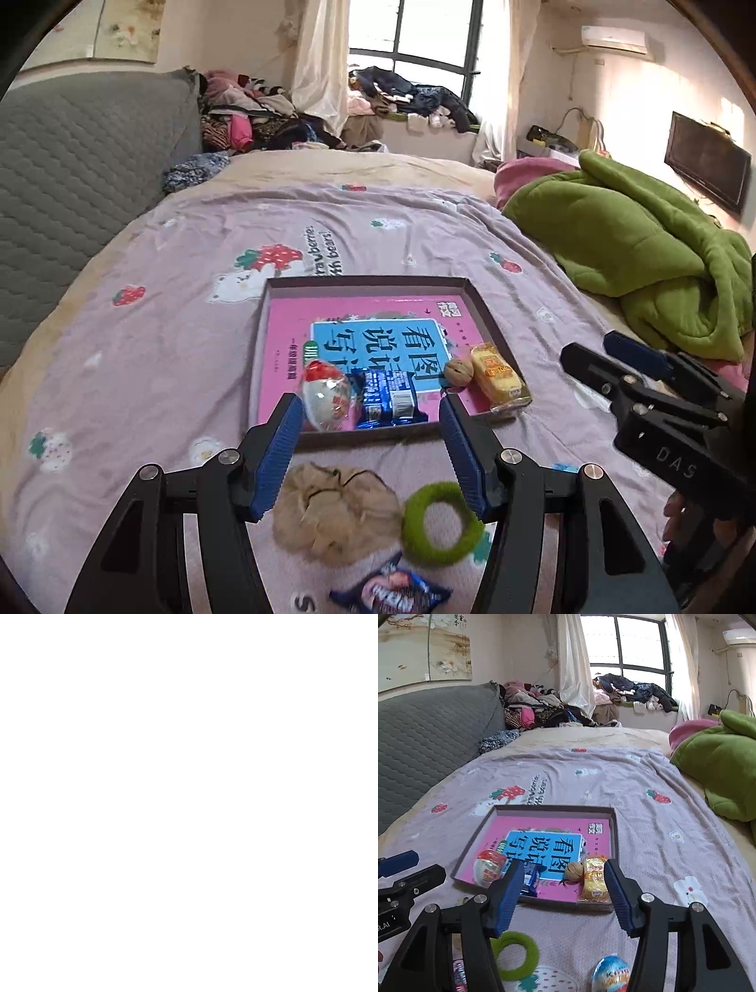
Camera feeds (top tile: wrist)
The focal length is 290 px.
| the pink book seen at [283, 340] camera range | 34.7 cm. |
| sensor-to-yellow cake packet seen at [498, 376] distance | 29.3 cm. |
| the beige scrunchie seen at [335, 509] ↔ the shallow grey tray seen at [368, 282] distance | 30.8 cm. |
| the walnut seen at [458, 372]/the shallow grey tray seen at [368, 282] farther from lens | The shallow grey tray. |
| camera depth of the beige scrunchie seen at [335, 509] | 17.9 cm. |
| camera range gap the point at [373, 130] over the blue snack packet seen at [388, 399] | 187.8 cm. |
| the red-white egg seen at [326, 395] observed depth | 25.3 cm. |
